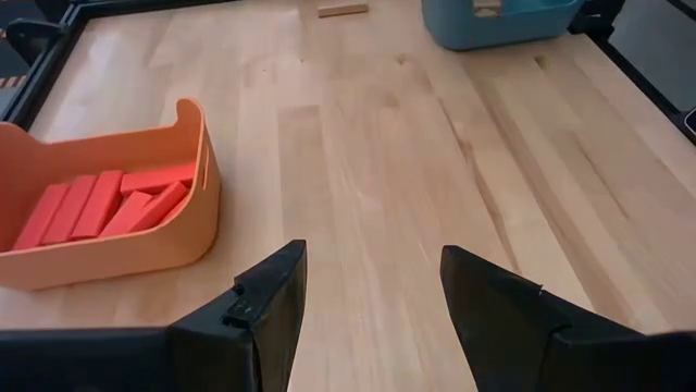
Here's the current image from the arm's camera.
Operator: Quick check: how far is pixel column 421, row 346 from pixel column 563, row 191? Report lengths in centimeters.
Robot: 20.3 centimeters
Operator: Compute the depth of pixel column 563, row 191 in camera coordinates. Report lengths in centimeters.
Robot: 33.1 centimeters
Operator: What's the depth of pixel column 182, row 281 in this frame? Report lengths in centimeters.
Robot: 29.8 centimeters
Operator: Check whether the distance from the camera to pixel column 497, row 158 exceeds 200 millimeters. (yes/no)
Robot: yes
